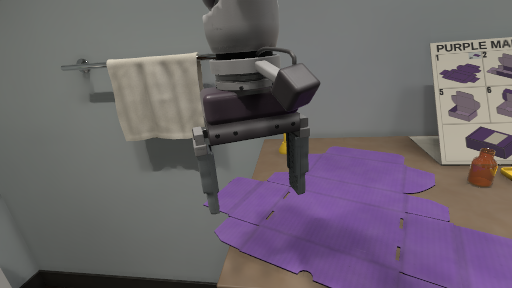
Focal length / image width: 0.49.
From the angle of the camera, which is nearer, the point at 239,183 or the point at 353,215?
the point at 353,215

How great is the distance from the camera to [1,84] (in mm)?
950

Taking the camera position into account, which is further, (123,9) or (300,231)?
(123,9)

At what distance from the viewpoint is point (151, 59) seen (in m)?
0.752

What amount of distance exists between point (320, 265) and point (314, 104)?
0.544 meters

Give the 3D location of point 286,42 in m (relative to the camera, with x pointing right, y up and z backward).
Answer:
(0.089, 0.297, -0.753)

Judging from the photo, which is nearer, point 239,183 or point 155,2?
point 239,183

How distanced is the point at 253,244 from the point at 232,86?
0.276m

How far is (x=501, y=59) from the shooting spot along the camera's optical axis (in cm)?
60.6

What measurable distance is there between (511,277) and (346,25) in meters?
0.636

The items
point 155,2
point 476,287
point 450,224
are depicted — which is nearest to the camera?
point 476,287

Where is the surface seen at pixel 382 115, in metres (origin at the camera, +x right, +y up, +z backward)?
(0.389, 0.088, -0.791)

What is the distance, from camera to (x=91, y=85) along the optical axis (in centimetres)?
89.7

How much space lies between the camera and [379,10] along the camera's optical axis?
690 mm

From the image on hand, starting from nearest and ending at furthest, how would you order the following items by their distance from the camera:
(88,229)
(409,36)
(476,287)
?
(476,287) < (409,36) < (88,229)

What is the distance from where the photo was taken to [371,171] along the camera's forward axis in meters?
0.596

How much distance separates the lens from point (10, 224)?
1.204 metres

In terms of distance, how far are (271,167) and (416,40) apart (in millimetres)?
528

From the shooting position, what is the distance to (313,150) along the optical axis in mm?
741

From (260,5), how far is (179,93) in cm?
61.2

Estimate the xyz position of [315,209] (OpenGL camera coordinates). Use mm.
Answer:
(111, -122, -481)

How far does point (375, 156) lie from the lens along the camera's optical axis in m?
0.666

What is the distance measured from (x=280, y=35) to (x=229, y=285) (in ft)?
2.150
